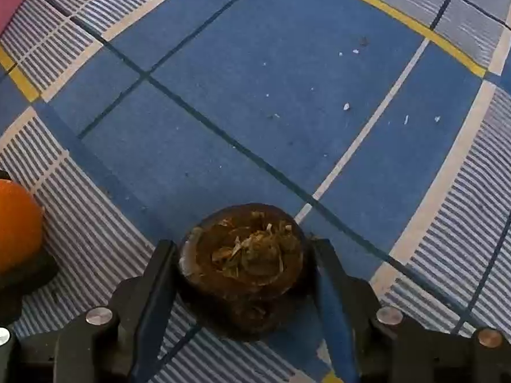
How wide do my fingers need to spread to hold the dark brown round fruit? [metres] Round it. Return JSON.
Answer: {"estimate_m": 0.04}
